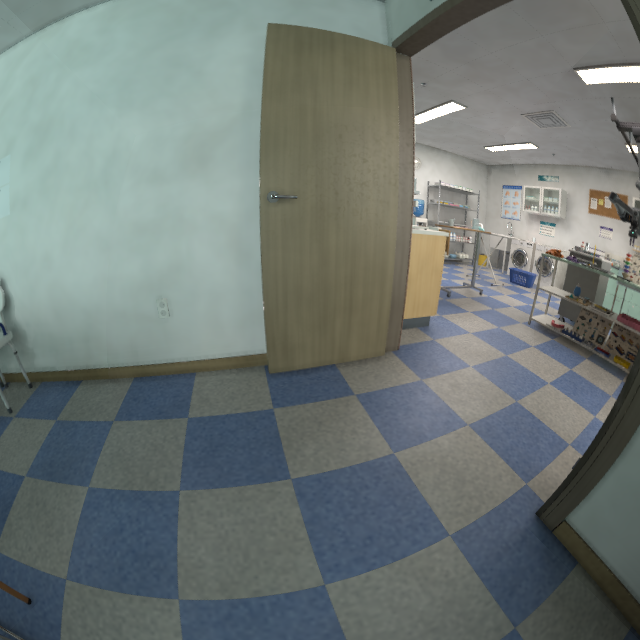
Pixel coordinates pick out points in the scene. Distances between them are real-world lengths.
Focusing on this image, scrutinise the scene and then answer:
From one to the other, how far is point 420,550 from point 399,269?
1.524 meters

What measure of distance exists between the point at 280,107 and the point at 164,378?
1704 millimetres

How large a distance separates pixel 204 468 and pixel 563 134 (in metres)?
5.450

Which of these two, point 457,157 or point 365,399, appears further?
point 457,157

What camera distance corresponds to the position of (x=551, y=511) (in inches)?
22.09

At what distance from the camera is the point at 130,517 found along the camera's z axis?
0.643 metres

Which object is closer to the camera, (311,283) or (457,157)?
(311,283)

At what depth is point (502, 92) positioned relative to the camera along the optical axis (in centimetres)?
185.5

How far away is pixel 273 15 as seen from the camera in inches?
34.67

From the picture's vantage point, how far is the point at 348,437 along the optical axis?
3.784 ft

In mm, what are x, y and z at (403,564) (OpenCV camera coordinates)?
(262, 767, 582)

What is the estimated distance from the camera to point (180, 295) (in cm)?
141.8

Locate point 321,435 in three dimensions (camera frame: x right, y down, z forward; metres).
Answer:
(0.007, 0.526, 1.166)

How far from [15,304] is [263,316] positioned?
1857mm

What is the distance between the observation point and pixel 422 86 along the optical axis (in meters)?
2.275

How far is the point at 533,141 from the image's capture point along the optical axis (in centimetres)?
292.2

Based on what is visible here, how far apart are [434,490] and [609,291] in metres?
4.918

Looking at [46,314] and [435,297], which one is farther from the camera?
[435,297]

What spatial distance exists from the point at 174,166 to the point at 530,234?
6701 millimetres

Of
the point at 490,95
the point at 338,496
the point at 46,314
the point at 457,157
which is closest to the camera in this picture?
the point at 338,496

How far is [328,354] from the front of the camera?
1.698 meters

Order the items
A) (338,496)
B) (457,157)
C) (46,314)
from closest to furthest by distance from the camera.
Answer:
1. (338,496)
2. (46,314)
3. (457,157)

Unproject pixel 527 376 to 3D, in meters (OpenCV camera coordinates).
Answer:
(1.475, 0.402, 1.518)
